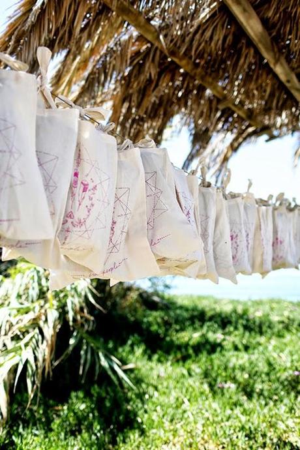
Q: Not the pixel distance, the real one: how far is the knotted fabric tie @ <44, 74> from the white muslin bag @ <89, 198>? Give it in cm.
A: The real-world distance between the knotted fabric tie @ <44, 74> and the white muslin bag @ <89, 198> is approximately 31 cm.
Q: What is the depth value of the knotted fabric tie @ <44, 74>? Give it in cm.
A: The camera's distance to the knotted fabric tie @ <44, 74> comes out to 144 cm.
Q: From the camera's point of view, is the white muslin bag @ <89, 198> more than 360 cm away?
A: No
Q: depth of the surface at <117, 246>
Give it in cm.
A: The surface at <117, 246> appears at a camera distance of 161 cm.
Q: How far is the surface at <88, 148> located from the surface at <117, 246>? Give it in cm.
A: Between the surface at <88, 148> and the surface at <117, 246>, the distance is 28 cm.
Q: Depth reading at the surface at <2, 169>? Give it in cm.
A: In camera coordinates, the surface at <2, 169> has a depth of 129 cm.
